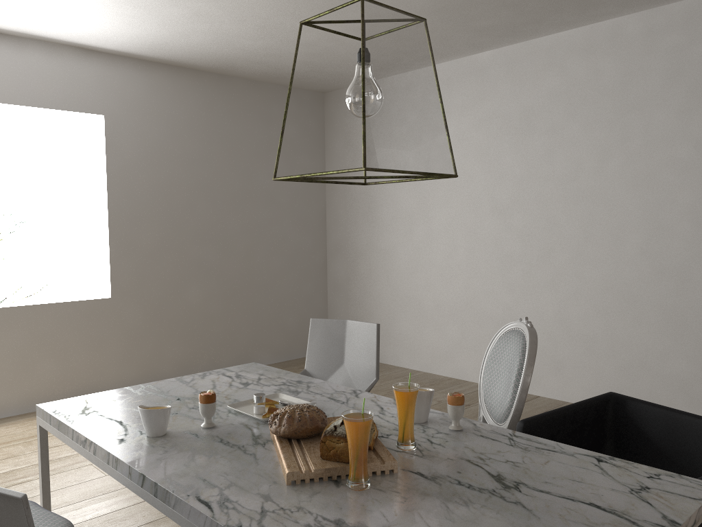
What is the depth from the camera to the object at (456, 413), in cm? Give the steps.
Opposite edges: (455, 392), (455, 430)
Physical span across the view ≈ 10.8 cm
Span in pixels = 430 - 392 = 38 px
Focal length ≈ 610 px
Depth = focal length * physical span / span in pixels = 610 * 10.8 / 38 = 173.4 cm
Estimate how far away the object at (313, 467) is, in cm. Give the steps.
Opposite edges: (277, 458), (397, 464)
Physical span across the view ≈ 30.7 cm
Span in pixels = sqrt((397 - 277)^2 + (464 - 458)^2) = 120 px
Depth = focal length * physical span / span in pixels = 610 * 30.7 / 120 = 156.1 cm
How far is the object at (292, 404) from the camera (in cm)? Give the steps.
Opposite edges: (279, 403), (315, 404)
Physical span across the view ≈ 11.7 cm
Span in pixels = sqrt((315 - 279)^2 + (404 - 403)^2) = 36 px
Depth = focal length * physical span / span in pixels = 610 * 11.7 / 36 = 198.2 cm
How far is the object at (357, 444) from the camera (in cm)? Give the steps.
Opposite edges: (363, 398), (369, 487)
Physical span across the view ≈ 19.5 cm
Span in pixels = sqrt((369 - 363)^2 + (487 - 398)^2) = 89 px
Depth = focal length * physical span / span in pixels = 610 * 19.5 / 89 = 133.7 cm
